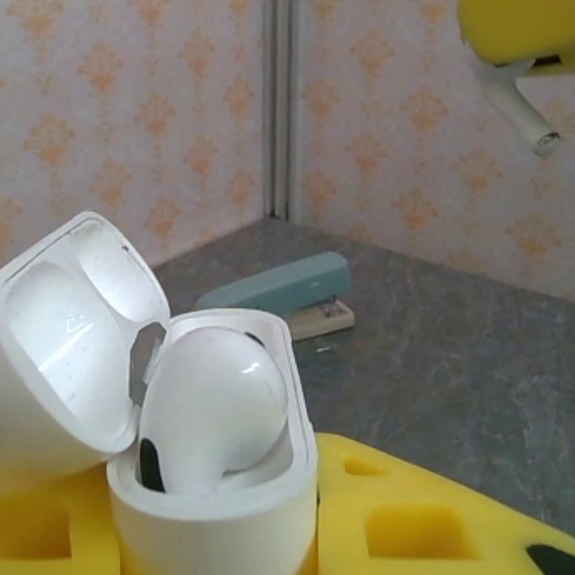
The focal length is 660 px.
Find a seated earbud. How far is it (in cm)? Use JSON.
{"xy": [215, 399], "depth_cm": 6.5}
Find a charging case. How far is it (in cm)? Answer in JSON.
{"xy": [52, 350], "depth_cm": 6.4}
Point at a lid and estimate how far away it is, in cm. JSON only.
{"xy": [57, 309], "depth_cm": 7.0}
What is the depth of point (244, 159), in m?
0.880
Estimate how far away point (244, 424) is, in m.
0.064
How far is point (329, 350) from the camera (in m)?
0.574
